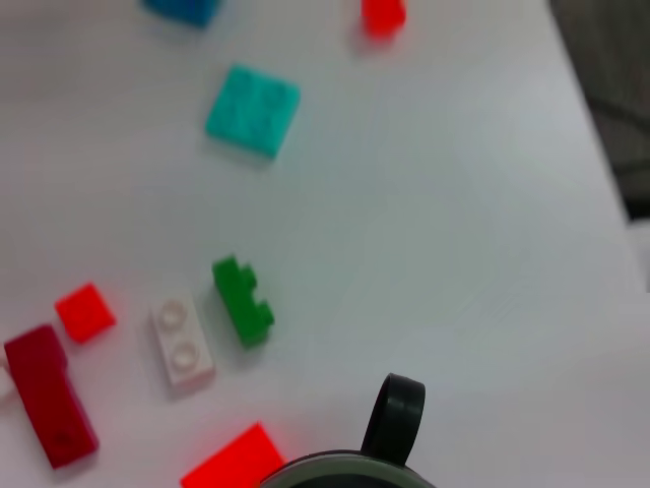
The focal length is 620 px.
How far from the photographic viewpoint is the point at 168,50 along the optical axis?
0.281 meters

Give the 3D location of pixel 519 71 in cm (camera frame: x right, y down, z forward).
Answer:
(9.1, -8.0, 28.3)

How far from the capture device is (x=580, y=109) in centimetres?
27.6

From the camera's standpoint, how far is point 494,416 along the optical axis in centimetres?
22.9

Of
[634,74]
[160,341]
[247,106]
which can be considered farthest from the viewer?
[634,74]

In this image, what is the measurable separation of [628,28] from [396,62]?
1266 millimetres

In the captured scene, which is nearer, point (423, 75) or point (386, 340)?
point (386, 340)

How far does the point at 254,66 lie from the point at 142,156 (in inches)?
2.56

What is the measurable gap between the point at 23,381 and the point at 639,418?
22.0cm

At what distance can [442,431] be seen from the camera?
0.226 metres

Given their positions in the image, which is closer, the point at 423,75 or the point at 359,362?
the point at 359,362

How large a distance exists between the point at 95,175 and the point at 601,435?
8.68 inches

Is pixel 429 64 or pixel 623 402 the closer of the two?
pixel 623 402

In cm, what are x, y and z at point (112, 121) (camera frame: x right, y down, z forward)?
(-8.9, -5.4, 26.7)

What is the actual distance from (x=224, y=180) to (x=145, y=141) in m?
0.039

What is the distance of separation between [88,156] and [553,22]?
8.63 inches

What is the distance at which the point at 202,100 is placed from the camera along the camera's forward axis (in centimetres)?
27.2

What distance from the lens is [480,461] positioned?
22.3 centimetres

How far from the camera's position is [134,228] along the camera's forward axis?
9.83 inches

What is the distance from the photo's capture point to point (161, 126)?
26.7 centimetres

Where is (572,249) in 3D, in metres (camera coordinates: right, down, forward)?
(0.103, 0.001, 0.253)

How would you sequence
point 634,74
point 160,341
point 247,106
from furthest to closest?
point 634,74, point 247,106, point 160,341

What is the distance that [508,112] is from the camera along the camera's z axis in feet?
0.901
